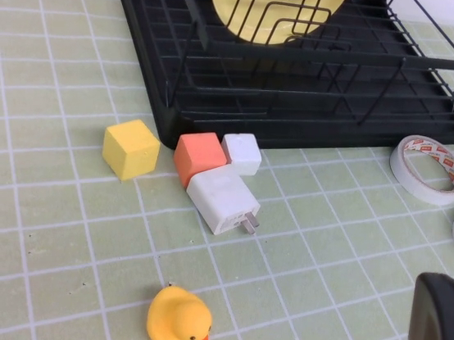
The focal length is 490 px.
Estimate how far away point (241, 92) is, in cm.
53.5
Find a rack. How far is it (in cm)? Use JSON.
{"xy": [354, 83], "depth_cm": 65.8}
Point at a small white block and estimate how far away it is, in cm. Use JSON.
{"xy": [241, 148], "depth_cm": 48.8}
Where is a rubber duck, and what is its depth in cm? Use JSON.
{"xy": [179, 316], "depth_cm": 35.2}
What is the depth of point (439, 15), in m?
0.88
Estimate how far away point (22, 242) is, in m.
0.39
